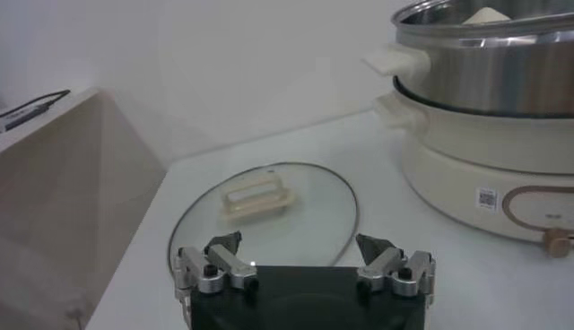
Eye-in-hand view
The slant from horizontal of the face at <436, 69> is 88°.
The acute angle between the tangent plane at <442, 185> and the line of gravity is 0°.
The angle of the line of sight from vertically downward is 59°.
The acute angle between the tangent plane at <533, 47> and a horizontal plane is 88°.
